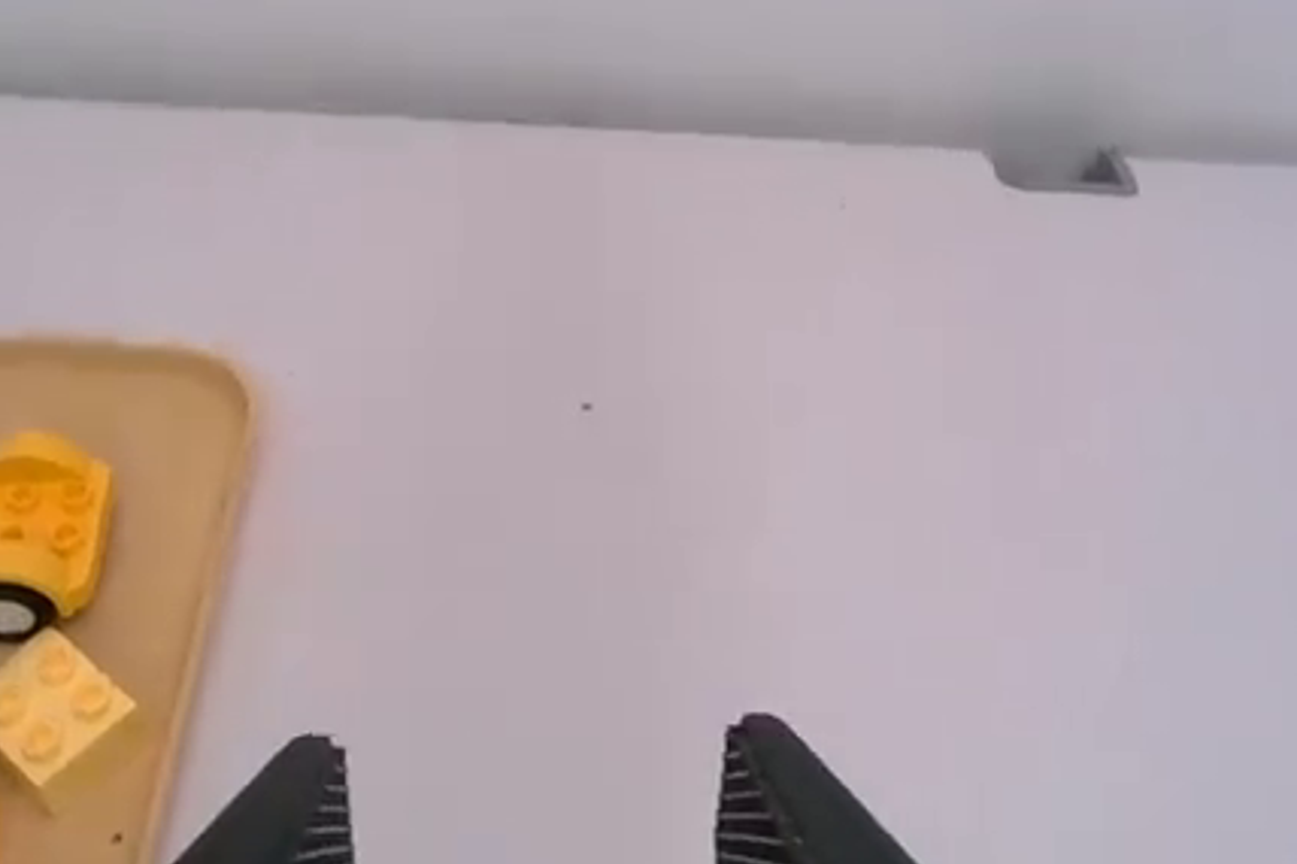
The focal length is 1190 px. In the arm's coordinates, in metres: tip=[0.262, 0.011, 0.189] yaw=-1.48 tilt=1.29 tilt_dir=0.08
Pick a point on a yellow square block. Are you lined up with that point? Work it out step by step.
Yellow square block: at (46, 707)
Going straight down, the gripper lands: below the picture
Gap right in the picture: about -0.124 m
Gap up in the picture: about 0.125 m
Picture right, in the arm's axes = (cos(yaw), sin(yaw)) = (cos(-1.48), sin(-1.48)) = (0.091, -0.996)
Picture up, in the arm's axes = (-sin(yaw), cos(yaw)) = (0.996, 0.091)
Move = gap right * picture right + gap up * picture up = -0.124 * (0.091, -0.996) + 0.125 * (0.996, 0.091) = (0.113, 0.135) m
Target = tip + move = (0.262, 0.011) + (0.113, 0.135) = (0.375, 0.146) m
Length of the move = sqrt(0.113^2 + 0.135^2) = 0.176 m
Lined up (within 0.02 m)? 0.176 >= 0.02, so no
